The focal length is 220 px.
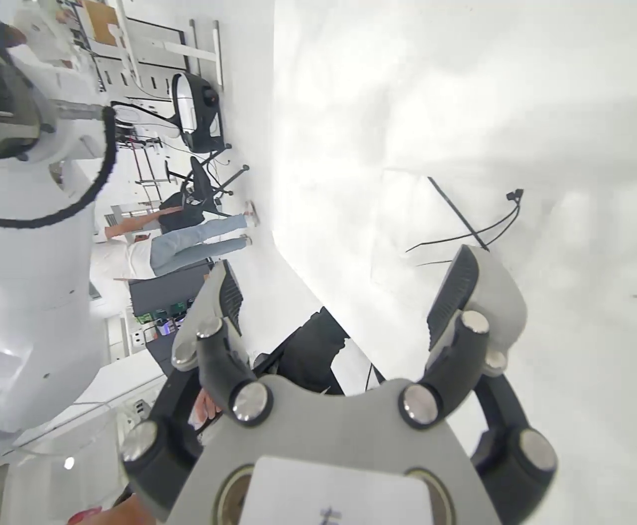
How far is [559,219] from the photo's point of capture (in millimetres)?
116

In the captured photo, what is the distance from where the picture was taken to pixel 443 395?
0.06m

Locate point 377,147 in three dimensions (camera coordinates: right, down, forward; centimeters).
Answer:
(3.4, -8.4, 18.9)

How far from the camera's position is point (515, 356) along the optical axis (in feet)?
0.48

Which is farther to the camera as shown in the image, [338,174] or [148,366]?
[148,366]

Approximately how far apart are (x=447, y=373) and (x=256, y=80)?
2.15m

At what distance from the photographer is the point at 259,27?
145.7 centimetres

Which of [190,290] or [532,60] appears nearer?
[532,60]

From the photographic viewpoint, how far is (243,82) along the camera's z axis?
5.970ft

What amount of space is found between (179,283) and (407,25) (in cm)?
489.2

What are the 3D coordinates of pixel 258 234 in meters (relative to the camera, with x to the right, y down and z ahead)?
(-0.898, -0.121, 2.509)

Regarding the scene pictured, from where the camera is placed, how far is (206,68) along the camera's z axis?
2192 millimetres

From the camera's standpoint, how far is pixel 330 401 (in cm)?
5.9

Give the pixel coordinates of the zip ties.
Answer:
(472, 231)

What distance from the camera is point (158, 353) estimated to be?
12.509 feet

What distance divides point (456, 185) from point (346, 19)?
166 millimetres

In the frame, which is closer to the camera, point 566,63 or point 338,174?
point 566,63
